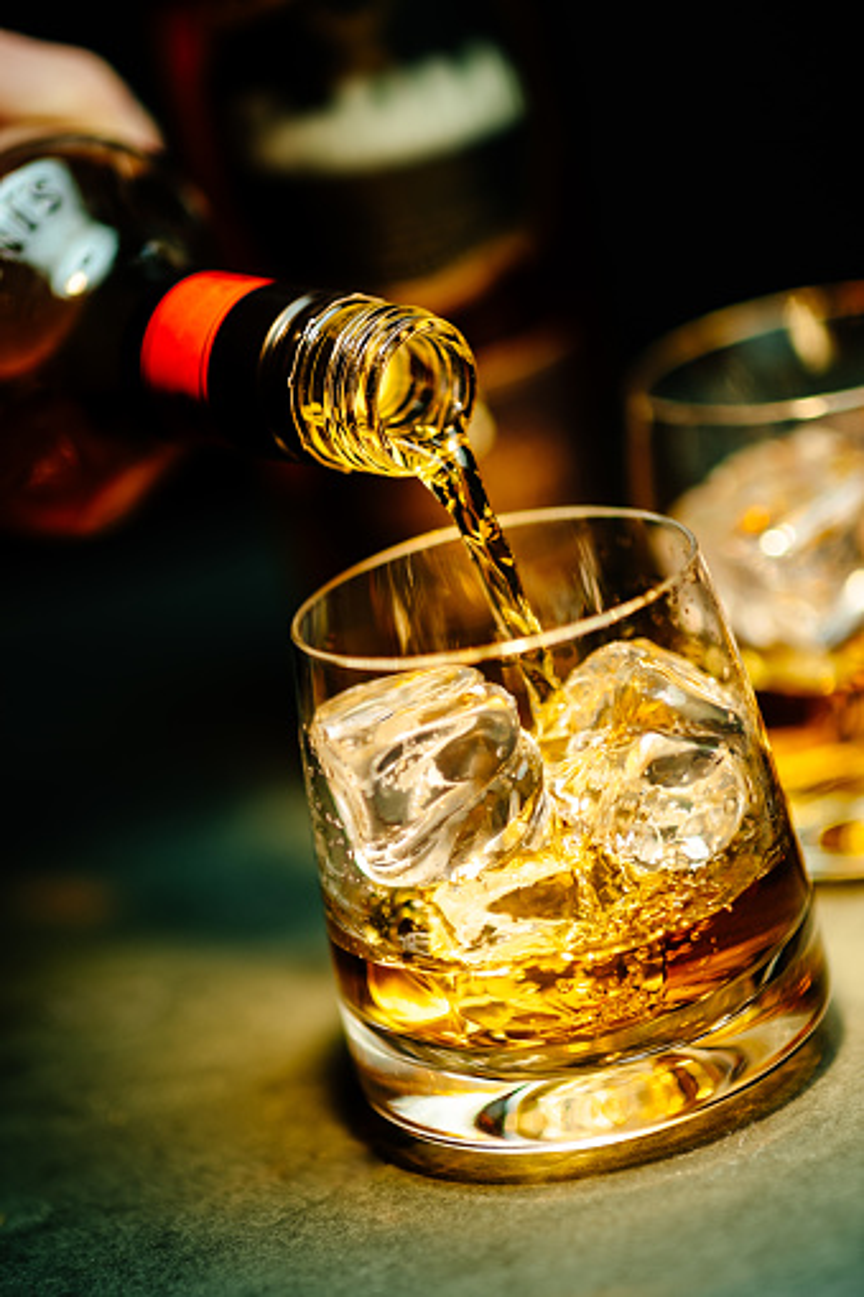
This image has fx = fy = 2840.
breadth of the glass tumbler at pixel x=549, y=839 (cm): 8.0
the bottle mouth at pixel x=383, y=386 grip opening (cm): 3.3
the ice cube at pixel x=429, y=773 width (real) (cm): 3.9
